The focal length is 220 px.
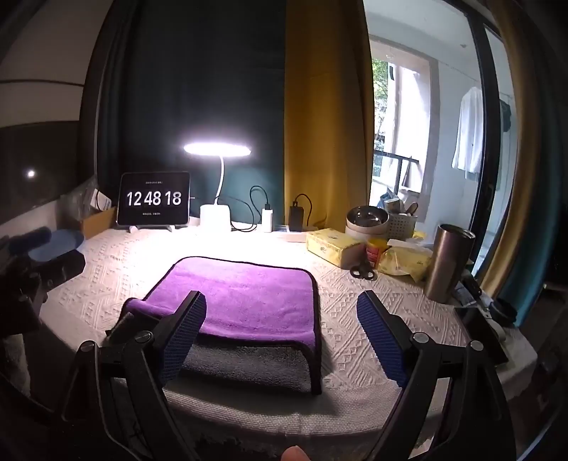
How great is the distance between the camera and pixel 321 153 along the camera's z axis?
0.596 meters

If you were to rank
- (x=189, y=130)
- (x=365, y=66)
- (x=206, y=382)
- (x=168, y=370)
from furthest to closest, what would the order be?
(x=189, y=130)
(x=365, y=66)
(x=206, y=382)
(x=168, y=370)

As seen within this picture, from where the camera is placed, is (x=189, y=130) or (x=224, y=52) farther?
(x=189, y=130)

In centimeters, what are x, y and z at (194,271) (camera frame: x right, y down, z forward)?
(-18.0, 8.1, 42.6)

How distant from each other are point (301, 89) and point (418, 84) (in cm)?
229.2

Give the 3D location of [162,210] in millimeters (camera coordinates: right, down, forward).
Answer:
(-370, -67, 611)

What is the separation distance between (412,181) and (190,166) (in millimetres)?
2344

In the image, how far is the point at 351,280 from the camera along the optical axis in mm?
445

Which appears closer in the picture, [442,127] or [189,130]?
[189,130]

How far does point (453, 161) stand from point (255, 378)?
2169 millimetres

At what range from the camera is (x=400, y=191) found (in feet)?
7.296

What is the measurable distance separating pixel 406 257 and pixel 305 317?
27.4cm

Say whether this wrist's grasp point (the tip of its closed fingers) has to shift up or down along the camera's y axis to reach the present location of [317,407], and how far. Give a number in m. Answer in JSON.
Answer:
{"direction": "down", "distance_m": 0.157}

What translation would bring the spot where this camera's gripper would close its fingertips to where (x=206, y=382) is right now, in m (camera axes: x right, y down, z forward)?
(-0.086, 0.135, 0.066)

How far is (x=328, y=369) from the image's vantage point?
235mm

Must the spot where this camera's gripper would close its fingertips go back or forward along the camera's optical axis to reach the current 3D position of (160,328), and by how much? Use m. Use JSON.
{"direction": "back", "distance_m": 0.056}

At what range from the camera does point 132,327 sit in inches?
8.47

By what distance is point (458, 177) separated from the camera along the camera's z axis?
71.37 inches

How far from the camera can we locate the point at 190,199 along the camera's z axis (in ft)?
2.253

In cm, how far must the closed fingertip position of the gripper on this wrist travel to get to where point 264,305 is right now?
23.9

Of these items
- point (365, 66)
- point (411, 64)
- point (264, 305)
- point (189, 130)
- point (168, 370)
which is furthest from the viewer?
point (411, 64)

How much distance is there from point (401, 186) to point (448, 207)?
0.637 metres

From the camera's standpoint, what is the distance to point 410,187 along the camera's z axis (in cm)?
216.4

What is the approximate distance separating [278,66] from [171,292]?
0.641 meters

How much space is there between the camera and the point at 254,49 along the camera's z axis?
478mm

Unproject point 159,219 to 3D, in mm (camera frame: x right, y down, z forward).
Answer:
(-378, -39, 605)

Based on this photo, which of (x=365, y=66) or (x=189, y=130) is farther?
(x=189, y=130)
